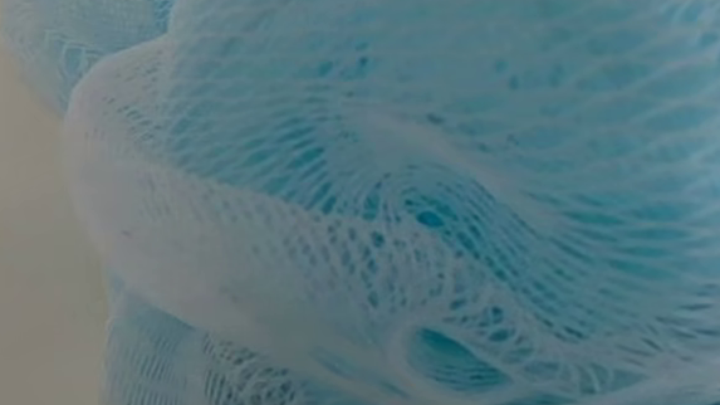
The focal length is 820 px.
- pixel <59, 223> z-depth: 15.8 centimetres
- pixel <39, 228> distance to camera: 15.9 centimetres
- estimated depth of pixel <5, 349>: 16.4 centimetres
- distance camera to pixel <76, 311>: 16.3 centimetres
